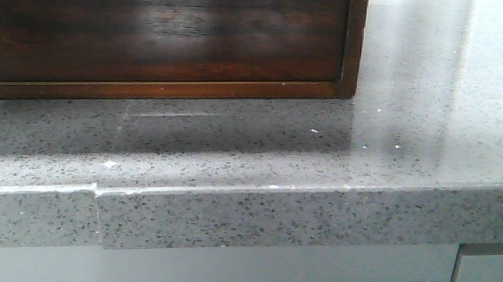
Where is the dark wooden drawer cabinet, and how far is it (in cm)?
(18, 12), 32.2 cm
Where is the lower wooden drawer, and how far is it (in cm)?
(222, 25), 32.7 cm
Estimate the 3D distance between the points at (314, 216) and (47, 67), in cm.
22.4
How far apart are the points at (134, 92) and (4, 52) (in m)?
0.101
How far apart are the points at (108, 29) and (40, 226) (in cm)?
14.7
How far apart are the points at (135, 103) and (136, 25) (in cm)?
6.0
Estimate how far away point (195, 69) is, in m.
0.340
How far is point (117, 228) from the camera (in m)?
0.245
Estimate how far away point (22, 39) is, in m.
0.329
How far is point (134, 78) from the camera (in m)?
0.341
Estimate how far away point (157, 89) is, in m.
0.344
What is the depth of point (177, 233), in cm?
24.7
